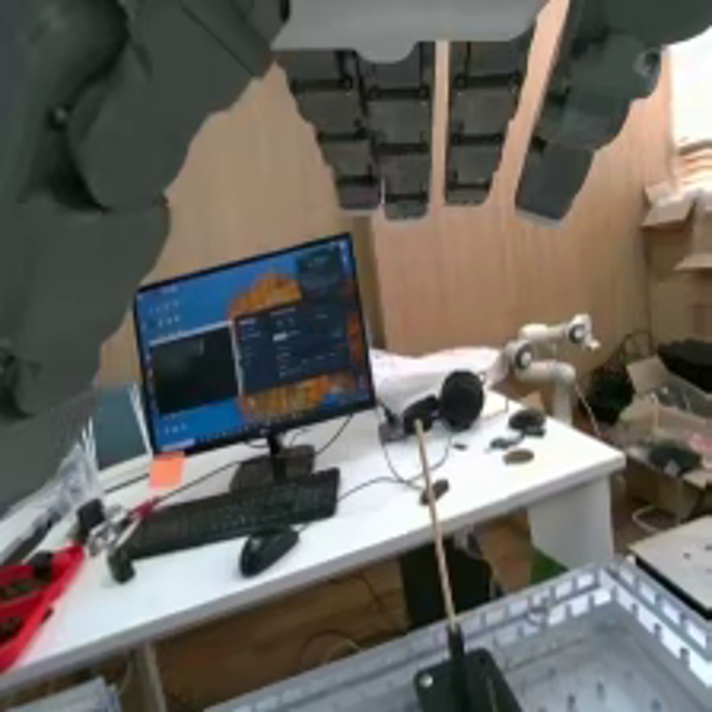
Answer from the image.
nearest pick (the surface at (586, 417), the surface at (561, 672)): surface at (561, 672)
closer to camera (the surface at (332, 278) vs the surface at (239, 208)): surface at (332, 278)
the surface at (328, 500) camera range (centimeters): 84.2
